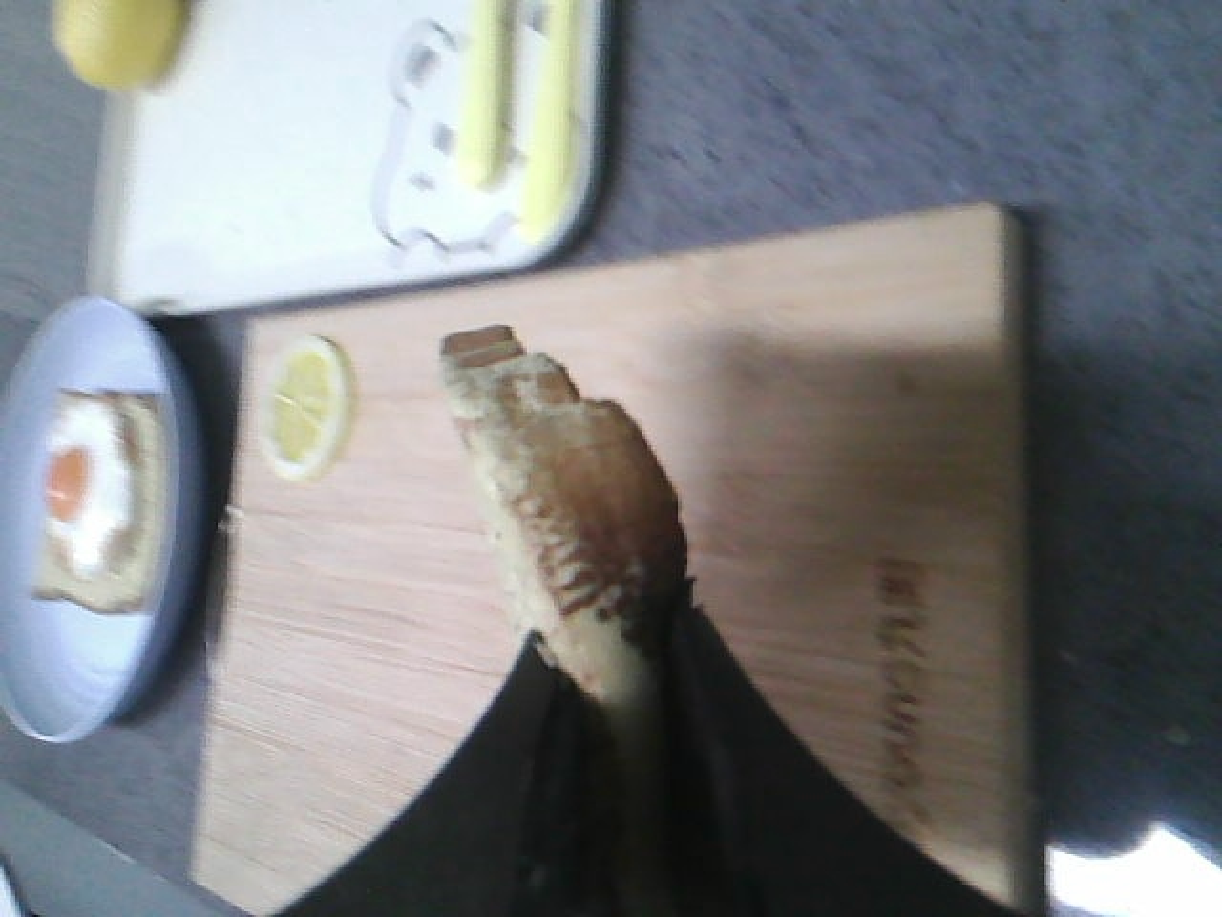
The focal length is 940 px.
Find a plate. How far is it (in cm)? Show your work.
Pixel: (79, 667)
Endpoints: (102, 300), (102, 723)
Apparent span = 723 - 300 = 423 px
Actual span ≈ 21.3 cm
Depth = focal length * actual span / apparent span = 940 * 21.3 / 423 = 47.3 cm
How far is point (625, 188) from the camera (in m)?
0.33
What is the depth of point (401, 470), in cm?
35.0
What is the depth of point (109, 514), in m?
0.46
